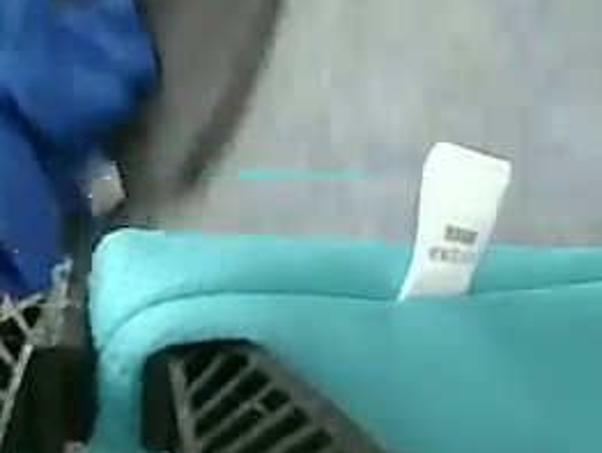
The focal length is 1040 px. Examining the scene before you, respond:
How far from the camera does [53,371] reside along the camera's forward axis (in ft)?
0.386

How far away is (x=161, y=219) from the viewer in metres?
0.357

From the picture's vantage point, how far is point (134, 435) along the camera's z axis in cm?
12.6

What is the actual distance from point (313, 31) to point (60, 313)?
0.264 meters

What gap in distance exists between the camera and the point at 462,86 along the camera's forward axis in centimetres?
36.2

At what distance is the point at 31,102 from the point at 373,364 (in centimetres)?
20.9

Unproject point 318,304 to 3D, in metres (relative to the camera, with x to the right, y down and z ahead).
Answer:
(0.002, 0.010, 0.133)

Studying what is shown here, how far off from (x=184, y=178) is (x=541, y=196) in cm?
11.5

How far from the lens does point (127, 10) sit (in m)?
0.369

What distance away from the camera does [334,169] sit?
35.7cm

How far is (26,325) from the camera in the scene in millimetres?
124

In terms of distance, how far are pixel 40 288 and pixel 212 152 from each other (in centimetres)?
8.1

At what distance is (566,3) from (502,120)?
0.049 metres

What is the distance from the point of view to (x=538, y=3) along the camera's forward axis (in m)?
0.370

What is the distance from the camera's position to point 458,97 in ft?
1.183

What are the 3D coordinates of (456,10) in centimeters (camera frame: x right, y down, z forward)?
(5.4, -7.6, 37.3)

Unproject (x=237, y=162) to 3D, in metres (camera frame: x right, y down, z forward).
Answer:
(-0.022, -0.022, 0.362)
